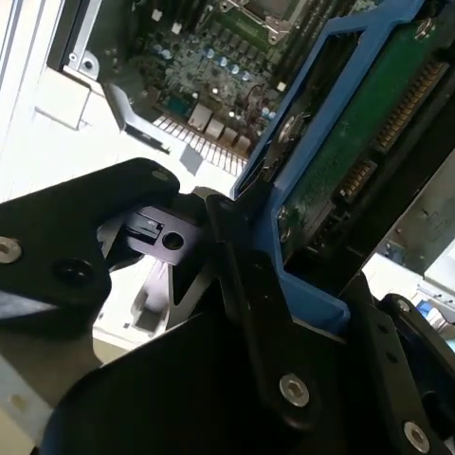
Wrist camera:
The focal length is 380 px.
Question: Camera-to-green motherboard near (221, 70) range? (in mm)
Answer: 393

